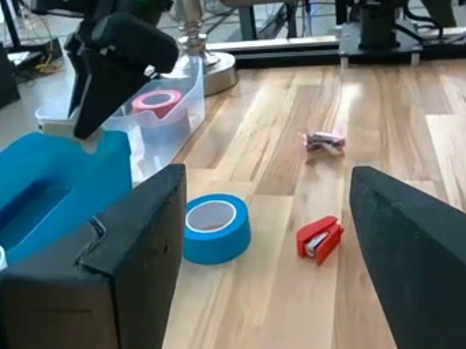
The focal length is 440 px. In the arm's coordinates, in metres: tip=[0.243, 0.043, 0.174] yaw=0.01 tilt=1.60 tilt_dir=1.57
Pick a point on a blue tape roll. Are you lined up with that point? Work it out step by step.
Blue tape roll: pixel (217, 213)
Spot straight below the gripper: below the image
Gap right in the image ~ -0.040 m
Gap up in the image ~ 0.236 m
Image right, in the arm's axes = (cos(yaw), sin(yaw)) = (cos(0.01), sin(0.01)) = (1.000, 0.010)
Image up, in the arm's axes = (-sin(yaw), cos(yaw)) = (-0.010, 1.000)
Move = gap right * image right + gap up * image up = -0.040 * (1.000, 0.010) + 0.236 * (-0.010, 1.000) = (-0.042, 0.236) m
New position = tip + move = (0.243, 0.043) + (-0.042, 0.236) = (0.201, 0.279) m
Length of the move = sqrt((-0.042)**2 + 0.236**2) = 0.240 m
Lined up (within 0.02 m)? 0.240 >= 0.02, so no
